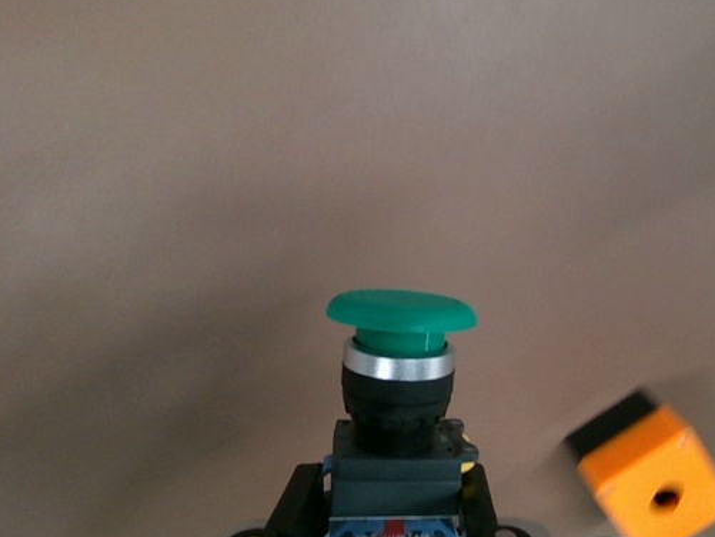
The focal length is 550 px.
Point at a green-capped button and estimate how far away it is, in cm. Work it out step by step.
Position in the image: (398, 323)
Edge pixels: (344, 323), (474, 323)
Span in pixels = 474 − 344 = 130 px
Physical span ≈ 3.1 cm
Depth = focal length × physical span ÷ span in pixels = 550 × 3.1 ÷ 130 = 13.1 cm
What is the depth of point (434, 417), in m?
0.138
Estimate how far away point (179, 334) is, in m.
0.357
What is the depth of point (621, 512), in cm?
36.5
